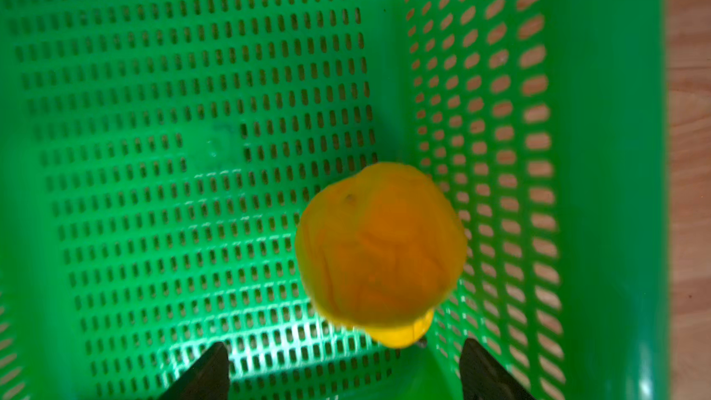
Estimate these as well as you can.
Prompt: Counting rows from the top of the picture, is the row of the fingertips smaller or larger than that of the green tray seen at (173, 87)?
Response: The row number is larger for the fingertips.

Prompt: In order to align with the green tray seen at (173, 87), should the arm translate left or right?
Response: It's left for the green tray seen at (173, 87).

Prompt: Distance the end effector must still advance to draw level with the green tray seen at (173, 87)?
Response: Still 8 cm.

